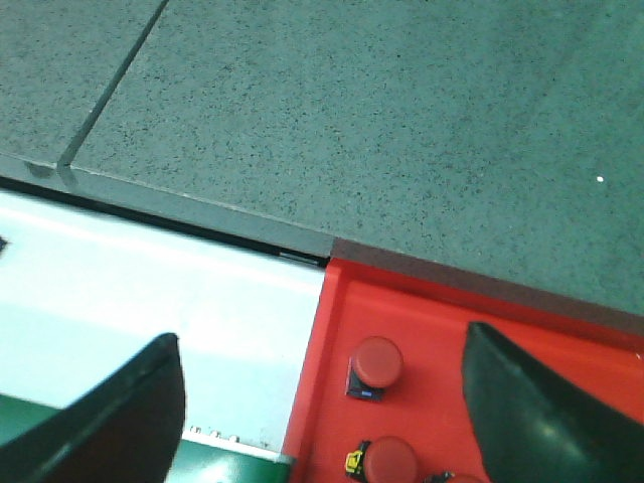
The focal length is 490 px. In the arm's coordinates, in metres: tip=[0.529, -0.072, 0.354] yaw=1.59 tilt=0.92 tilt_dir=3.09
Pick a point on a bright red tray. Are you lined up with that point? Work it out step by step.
Bright red tray: at (424, 316)
Going straight down, the gripper lands at: (295, 478)
Gap right in the picture ≈ 0.123 m
Gap up in the picture ≈ 0.146 m
Picture right, in the arm's axes = (cos(yaw), sin(yaw)) = (cos(1.59), sin(1.59)) = (-0.019, 1.000)
Picture up, in the arm's axes = (-sin(yaw), cos(yaw)) = (-1.000, -0.019)
Move = gap right × picture right + gap up × picture up = 0.123 × (-0.019, 1.000) + 0.146 × (-1.000, -0.019) = (-0.148, 0.120) m
New position = tip + move = (0.529, -0.072) + (-0.148, 0.120) = (0.381, 0.048) m
Distance to move = √((-0.148)² + 0.120²) = 0.191 m
Lined up (within 0.02 m)? 0.191 ≥ 0.02, so no
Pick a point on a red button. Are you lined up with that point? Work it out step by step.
Red button: at (376, 359)
Going straight down, the gripper lands at: (295, 478)
Gap right in the picture ≈ 0.060 m
Gap up in the picture ≈ 0.080 m
Picture right, in the arm's axes = (cos(yaw), sin(yaw)) = (cos(1.59), sin(1.59)) = (-0.019, 1.000)
Picture up, in the arm's axes = (-sin(yaw), cos(yaw)) = (-1.000, -0.019)
Move = gap right × picture right + gap up × picture up = 0.060 × (-0.019, 1.000) + 0.080 × (-1.000, -0.019) = (-0.081, 0.058) m
New position = tip + move = (0.529, -0.072) + (-0.081, 0.058) = (0.448, -0.014) m
Distance to move = √((-0.081)² + 0.058²) = 0.100 m
Lined up (within 0.02 m)? 0.100 ≥ 0.02, so no
